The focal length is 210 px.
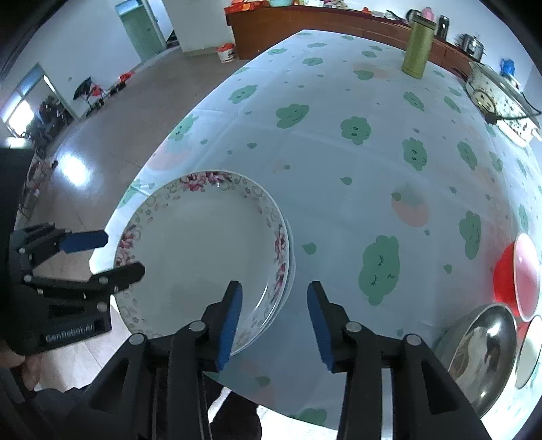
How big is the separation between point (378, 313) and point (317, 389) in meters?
0.091

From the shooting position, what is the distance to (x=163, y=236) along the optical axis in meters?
0.203

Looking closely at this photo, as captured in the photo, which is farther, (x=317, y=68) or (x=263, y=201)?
(x=317, y=68)

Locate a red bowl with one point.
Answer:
(508, 273)

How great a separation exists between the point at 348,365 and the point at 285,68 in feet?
1.611

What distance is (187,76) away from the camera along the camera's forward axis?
6.844ft

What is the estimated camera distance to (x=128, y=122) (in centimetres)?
188.4

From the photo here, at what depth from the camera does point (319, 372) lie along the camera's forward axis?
15.4 centimetres

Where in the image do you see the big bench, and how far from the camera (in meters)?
[372, 141], 0.240 meters

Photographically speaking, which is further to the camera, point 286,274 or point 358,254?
point 358,254

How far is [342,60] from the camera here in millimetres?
348

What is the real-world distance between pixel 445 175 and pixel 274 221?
256 millimetres

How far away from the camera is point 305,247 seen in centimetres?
20.1

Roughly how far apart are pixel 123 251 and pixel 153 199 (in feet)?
0.211

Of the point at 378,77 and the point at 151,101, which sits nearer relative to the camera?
the point at 378,77

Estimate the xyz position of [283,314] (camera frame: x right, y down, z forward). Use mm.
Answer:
(9, 74, 179)

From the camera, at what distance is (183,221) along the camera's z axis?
20.7 cm

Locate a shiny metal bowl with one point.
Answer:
[481,351]

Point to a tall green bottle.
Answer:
(417, 50)

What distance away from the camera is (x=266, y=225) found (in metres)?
0.177

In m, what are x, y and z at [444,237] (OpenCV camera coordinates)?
(0.200, 0.005, 0.182)
